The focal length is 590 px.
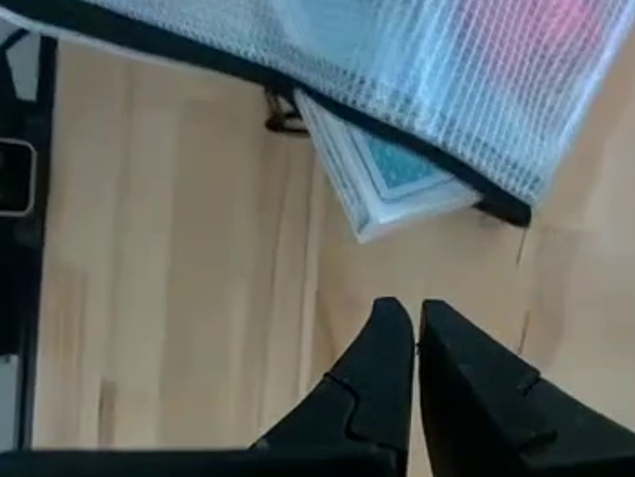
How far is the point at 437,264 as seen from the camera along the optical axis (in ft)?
0.744

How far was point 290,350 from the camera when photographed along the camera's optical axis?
0.266m

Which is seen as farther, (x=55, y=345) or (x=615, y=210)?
(x=55, y=345)

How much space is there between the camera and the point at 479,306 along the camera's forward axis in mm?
217

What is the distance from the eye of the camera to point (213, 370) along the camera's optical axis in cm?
29.0

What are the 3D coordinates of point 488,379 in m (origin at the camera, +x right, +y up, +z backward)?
(0.021, -0.017, -0.071)

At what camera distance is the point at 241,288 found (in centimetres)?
28.2

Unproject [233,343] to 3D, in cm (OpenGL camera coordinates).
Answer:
(-3.9, -4.9, -28.4)

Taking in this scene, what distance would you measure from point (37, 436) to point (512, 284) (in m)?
0.303

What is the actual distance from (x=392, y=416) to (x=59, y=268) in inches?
13.27

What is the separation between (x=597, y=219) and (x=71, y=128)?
0.294 m

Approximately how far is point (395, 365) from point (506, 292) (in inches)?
5.82

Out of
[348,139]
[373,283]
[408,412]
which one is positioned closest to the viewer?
[408,412]

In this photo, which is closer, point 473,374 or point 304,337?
point 473,374

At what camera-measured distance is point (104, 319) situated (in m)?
0.337

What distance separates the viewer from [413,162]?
0.180 m

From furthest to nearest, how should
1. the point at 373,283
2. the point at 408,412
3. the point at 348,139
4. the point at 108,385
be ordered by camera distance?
the point at 108,385, the point at 373,283, the point at 348,139, the point at 408,412

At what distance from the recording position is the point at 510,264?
0.691ft

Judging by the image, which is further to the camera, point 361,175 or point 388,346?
point 361,175

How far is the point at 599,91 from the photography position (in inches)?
7.64

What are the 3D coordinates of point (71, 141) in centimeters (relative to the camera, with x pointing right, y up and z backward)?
(-14.3, 5.7, -35.6)

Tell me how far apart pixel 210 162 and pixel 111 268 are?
9.0cm

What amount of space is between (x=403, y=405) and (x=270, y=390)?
8.41 inches
